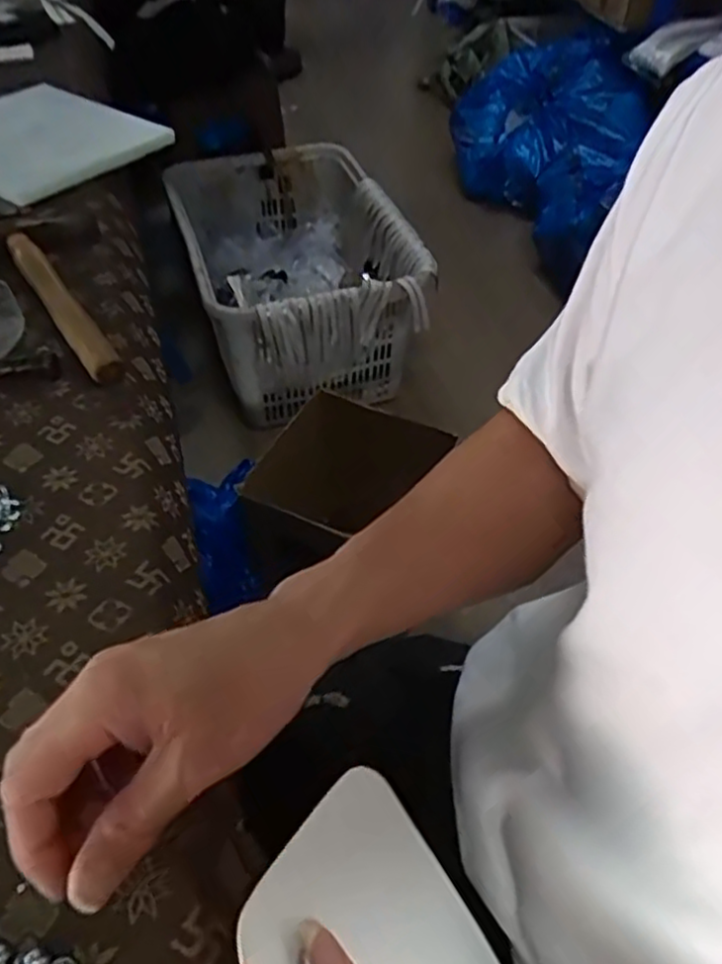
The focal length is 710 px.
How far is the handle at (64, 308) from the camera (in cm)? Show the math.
Endpoints: (13, 233), (115, 380)
Physical size ~ 14.7 cm
Size in pixels = sqrt((115 - 13)**2 + (380 - 233)**2) = 179 px
Distance from the camera = focal length * physical size / size in pixels = 710 * 14.7 / 179 = 58.3 cm
